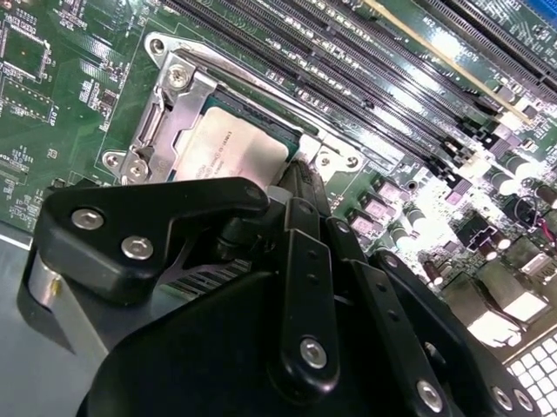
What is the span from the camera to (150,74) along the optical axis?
0.459 feet

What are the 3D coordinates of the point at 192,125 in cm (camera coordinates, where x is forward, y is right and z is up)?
(14.3, -3.5, 3.3)

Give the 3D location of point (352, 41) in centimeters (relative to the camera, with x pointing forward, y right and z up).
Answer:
(13.1, 2.9, 6.3)

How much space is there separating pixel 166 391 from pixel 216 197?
2.28 inches

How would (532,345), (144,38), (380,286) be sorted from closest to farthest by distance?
(380,286), (144,38), (532,345)

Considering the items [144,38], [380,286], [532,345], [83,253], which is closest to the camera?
[83,253]

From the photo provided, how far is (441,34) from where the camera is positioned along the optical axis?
0.130 m

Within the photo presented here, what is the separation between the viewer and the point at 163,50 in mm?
135

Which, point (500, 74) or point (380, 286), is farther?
point (500, 74)

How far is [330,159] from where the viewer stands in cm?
15.1

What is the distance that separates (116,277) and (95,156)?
0.361 feet

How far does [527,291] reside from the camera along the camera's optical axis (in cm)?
15.9

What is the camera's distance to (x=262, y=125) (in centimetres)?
14.3

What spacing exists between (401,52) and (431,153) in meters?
0.046

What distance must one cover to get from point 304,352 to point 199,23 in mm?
121

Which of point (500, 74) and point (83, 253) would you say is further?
point (500, 74)

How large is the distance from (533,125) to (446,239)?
2.56 inches

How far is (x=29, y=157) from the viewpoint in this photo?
6.24 inches

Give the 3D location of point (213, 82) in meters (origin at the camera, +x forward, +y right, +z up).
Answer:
(0.135, -0.025, 0.049)

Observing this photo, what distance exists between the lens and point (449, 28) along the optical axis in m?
0.129

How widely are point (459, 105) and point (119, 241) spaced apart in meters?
0.138

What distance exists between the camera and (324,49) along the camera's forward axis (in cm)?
13.2

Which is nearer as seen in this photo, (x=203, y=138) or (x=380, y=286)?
(x=380, y=286)
